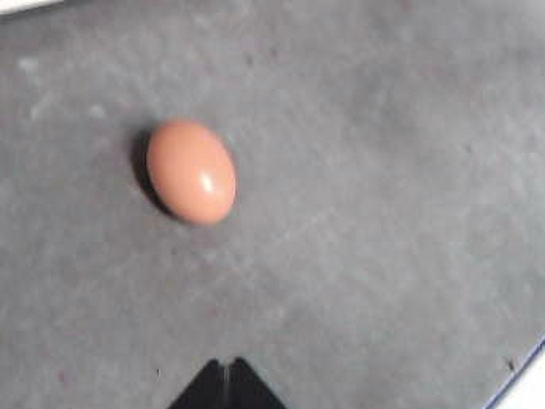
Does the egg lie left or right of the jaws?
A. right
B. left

B. left

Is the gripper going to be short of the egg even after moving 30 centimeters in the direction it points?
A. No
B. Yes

A. No

